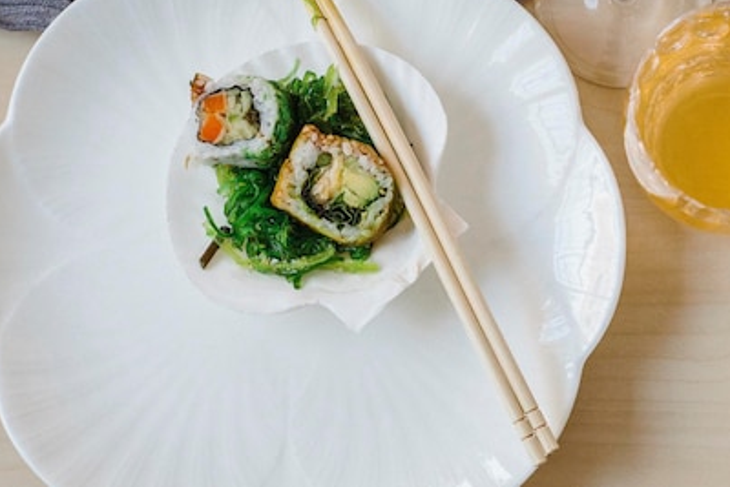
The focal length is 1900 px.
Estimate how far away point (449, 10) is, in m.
0.774
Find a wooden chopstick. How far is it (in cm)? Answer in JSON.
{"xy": [427, 214], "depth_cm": 72.6}
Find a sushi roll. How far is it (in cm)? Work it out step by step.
Position in the image: (336, 188)
Opposite edges: (287, 155), (393, 223)
Apparent span = √((393 − 287)² + (223 − 155)²) = 126 px
Actual span ≈ 4.9 cm
Distance from the camera = focal length × actual span ÷ apparent span = 1900 × 4.9 ÷ 126 = 73.9 cm
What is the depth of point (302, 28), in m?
0.783
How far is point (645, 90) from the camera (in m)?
0.750
